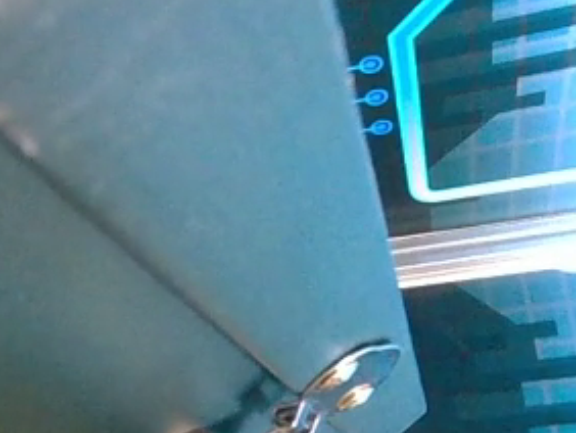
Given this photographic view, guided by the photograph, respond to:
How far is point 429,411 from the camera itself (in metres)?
0.742

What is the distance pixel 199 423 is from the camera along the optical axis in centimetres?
8.3

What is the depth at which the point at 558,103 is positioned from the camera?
0.653 m

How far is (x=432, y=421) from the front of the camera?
735mm

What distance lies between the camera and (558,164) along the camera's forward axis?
2.359 feet

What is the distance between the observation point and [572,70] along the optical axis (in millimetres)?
623

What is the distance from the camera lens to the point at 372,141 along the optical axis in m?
0.680

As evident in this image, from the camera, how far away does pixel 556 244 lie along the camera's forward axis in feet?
2.549

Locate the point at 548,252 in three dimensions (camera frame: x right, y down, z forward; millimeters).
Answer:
(245, 35, 779)

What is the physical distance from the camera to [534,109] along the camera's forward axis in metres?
0.658
